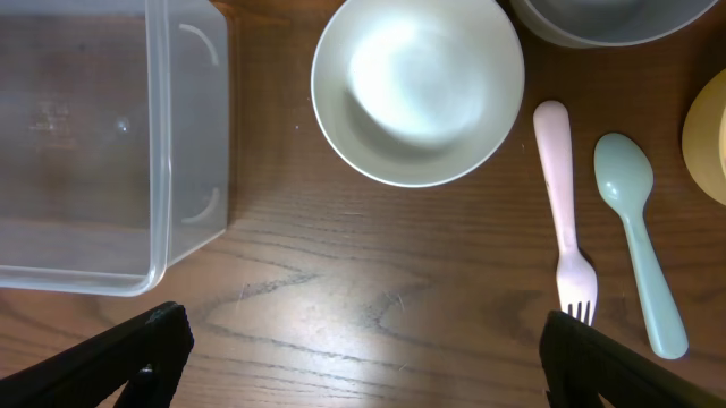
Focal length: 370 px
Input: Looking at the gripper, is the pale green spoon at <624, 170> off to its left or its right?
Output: Right.
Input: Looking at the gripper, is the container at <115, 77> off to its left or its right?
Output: Left.
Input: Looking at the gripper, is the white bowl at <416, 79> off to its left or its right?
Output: Right.
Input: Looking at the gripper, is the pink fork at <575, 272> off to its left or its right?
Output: Right.
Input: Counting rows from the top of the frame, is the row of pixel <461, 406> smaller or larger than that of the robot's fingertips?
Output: Larger.
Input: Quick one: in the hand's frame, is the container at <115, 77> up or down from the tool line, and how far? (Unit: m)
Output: Up by 0.043 m.
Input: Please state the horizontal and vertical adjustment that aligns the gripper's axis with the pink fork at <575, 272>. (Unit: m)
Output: Right by 0.146 m; down by 0.076 m.
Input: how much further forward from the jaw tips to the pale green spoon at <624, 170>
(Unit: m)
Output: 0.152 m.
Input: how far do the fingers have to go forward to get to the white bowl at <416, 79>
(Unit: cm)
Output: 19.0 cm.
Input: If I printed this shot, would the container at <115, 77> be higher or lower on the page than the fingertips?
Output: Higher.
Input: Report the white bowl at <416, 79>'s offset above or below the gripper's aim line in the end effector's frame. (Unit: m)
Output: Up by 0.043 m.
